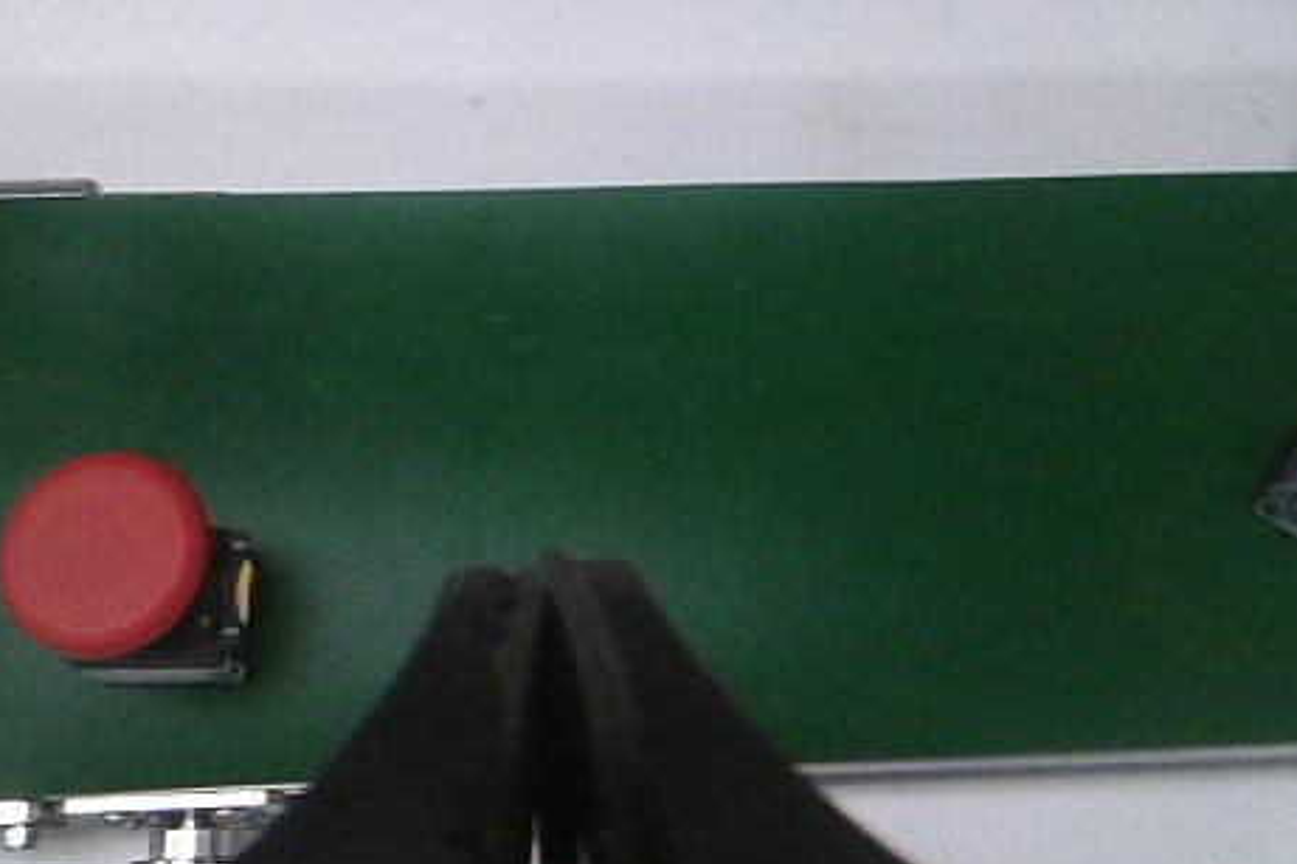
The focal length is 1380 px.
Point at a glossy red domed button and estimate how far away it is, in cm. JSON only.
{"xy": [102, 541], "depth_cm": 27.3}
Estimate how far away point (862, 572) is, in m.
0.328
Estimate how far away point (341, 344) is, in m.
0.345
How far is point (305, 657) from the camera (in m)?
0.318
